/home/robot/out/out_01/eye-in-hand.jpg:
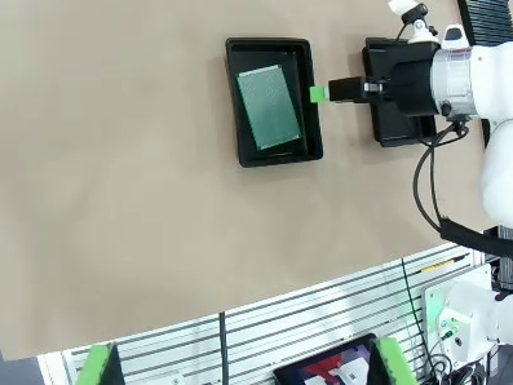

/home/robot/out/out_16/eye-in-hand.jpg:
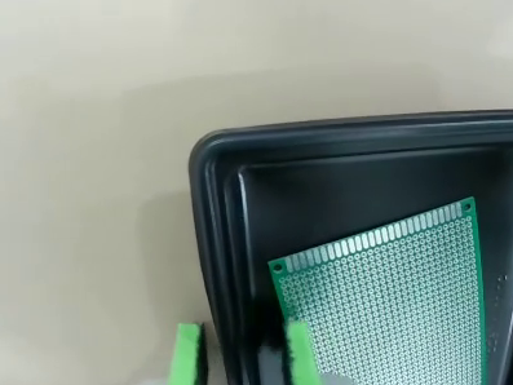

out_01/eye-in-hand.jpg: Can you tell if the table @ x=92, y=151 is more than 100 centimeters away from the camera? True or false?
False
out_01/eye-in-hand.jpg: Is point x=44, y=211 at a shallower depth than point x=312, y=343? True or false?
True
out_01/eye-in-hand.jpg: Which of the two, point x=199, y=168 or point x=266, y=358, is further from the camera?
Point x=266, y=358
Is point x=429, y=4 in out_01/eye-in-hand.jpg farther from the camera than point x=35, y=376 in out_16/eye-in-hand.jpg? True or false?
True
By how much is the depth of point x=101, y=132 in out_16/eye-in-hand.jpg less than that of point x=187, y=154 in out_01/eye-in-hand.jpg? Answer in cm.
50.5 centimeters
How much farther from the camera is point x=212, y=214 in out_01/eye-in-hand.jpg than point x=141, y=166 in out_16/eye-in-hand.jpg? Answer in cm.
51.7 centimeters
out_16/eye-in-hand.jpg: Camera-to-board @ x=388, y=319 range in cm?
About 16.3 centimeters
